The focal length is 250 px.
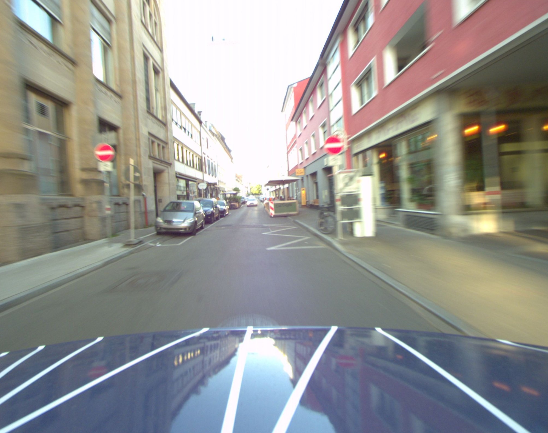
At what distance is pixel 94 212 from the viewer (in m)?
9.06

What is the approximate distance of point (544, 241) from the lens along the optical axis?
6486 mm

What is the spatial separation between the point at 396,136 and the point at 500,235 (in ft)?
13.1

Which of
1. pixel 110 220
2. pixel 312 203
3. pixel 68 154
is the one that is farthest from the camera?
pixel 312 203

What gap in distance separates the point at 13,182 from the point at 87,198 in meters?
3.19

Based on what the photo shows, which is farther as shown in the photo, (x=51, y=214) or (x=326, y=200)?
(x=326, y=200)

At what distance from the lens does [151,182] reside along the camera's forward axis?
14.2 m

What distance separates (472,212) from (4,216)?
11912 millimetres

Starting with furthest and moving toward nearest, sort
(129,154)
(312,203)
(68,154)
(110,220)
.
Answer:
(312,203) > (129,154) > (110,220) > (68,154)

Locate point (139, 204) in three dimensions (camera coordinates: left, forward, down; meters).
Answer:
(7.21, 12.62, -0.62)

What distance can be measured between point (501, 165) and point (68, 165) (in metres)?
19.0

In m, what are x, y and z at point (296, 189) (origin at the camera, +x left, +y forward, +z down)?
(-2.60, 30.47, -3.34)

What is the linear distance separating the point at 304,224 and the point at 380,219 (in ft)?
12.4

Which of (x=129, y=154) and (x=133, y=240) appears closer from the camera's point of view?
(x=133, y=240)

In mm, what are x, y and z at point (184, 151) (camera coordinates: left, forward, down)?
(8639, 22776, -6190)

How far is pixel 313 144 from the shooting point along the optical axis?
837 inches

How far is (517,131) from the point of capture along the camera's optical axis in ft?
32.0

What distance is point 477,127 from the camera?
295 inches

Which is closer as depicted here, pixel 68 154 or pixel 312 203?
pixel 68 154

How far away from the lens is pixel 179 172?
20880mm

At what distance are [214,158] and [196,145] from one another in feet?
39.2

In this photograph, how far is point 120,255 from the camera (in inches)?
297

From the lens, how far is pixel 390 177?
13250 mm
